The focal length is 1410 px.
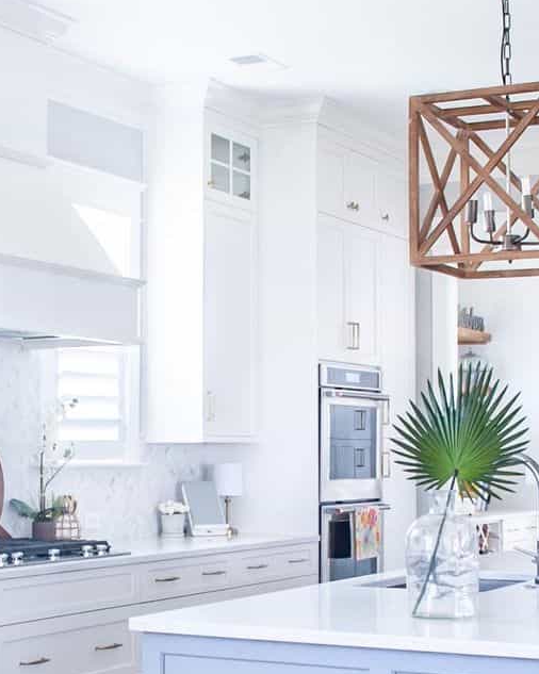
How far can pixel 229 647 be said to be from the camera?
316cm

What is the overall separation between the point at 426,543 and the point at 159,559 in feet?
7.32

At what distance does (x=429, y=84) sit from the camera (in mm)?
6404

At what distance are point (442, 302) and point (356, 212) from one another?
1.15 metres

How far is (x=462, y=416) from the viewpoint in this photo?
4634 mm

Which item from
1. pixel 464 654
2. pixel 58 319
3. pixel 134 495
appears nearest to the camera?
pixel 464 654

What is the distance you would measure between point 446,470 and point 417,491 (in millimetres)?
3098

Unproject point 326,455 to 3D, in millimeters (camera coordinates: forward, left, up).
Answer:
(6613, -268, -556)

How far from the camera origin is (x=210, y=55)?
5927 millimetres

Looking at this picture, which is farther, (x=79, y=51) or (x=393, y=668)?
(x=79, y=51)

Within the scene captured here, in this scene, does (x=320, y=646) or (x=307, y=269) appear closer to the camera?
(x=320, y=646)

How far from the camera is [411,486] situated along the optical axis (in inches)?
297

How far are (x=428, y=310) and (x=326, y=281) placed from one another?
4.64ft

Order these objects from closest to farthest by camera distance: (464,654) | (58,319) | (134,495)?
(464,654) < (58,319) < (134,495)

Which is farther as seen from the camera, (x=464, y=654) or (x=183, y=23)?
(x=183, y=23)

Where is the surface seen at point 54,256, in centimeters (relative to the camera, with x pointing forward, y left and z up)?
(516, 78, 29)

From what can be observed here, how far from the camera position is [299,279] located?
6.70 metres

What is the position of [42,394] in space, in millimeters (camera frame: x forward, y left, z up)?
(5717, 920, -234)

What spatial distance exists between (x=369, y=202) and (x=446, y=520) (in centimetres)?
403

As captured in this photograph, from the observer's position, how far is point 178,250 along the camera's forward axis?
20.8 feet

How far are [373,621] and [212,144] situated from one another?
3.62 meters

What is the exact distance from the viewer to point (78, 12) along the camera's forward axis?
5374 mm

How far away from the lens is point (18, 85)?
5.26 metres
